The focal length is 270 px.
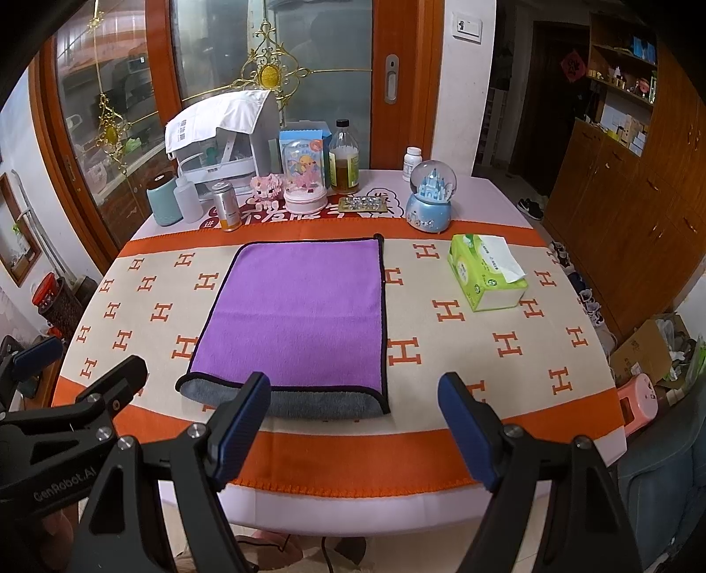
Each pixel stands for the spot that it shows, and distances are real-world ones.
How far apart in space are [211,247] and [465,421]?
606 millimetres

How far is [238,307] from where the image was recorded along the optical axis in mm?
425

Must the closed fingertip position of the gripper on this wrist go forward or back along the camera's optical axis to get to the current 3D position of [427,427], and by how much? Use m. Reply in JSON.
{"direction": "forward", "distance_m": 0.179}

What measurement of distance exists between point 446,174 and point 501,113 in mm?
3232

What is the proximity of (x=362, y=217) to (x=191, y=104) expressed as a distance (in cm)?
69.8

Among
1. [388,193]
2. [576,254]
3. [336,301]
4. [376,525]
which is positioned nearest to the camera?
[376,525]

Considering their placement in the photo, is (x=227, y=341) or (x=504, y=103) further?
(x=504, y=103)

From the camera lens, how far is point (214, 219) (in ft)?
2.031

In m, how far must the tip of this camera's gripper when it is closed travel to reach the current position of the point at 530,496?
0.095

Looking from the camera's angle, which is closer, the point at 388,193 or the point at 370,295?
the point at 370,295

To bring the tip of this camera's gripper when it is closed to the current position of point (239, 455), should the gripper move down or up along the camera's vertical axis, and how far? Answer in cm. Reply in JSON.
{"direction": "down", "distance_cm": 1.9}

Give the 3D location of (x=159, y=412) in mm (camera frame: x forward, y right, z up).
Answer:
(303, -292, -164)

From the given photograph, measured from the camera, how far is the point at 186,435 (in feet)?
0.239

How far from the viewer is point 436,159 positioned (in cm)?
76.5

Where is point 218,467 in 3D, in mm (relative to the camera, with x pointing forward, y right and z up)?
(67, -43, -53)

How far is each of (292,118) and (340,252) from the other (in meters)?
0.535

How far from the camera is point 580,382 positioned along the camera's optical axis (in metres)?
0.324

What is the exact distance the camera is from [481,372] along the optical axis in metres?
0.355

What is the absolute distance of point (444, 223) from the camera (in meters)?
0.533

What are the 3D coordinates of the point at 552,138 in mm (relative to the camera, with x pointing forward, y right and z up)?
(1903, 2139, 1784)

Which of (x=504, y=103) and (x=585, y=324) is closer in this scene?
(x=585, y=324)

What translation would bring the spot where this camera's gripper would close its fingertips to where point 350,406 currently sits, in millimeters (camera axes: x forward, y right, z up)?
(181, -6, -88)

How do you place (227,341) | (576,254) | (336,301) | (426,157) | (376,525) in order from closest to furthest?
(376,525)
(227,341)
(336,301)
(426,157)
(576,254)

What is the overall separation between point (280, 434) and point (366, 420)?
0.110 metres

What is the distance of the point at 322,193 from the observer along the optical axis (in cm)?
59.9

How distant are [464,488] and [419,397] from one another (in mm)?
139

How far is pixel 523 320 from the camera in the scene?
41.0 centimetres
